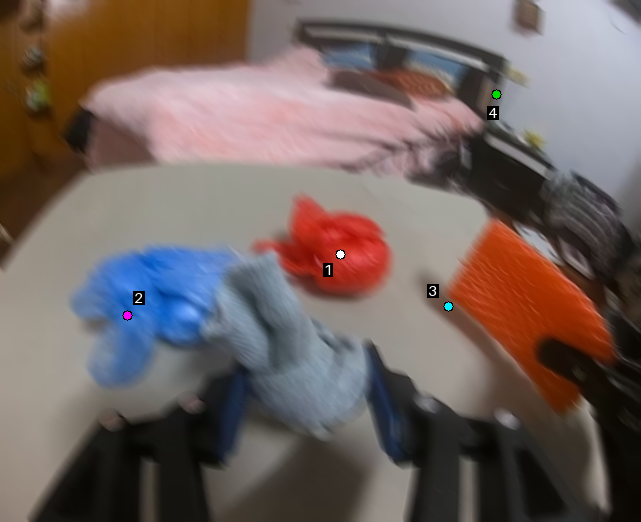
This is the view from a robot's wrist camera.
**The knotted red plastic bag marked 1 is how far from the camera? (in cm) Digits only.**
17.2

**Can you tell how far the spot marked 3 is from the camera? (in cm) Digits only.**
19.6

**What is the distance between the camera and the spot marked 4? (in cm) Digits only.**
143.6

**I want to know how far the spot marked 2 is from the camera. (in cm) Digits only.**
11.9

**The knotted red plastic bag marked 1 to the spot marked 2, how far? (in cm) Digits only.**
12.9

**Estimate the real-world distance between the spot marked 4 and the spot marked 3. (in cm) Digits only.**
209.3

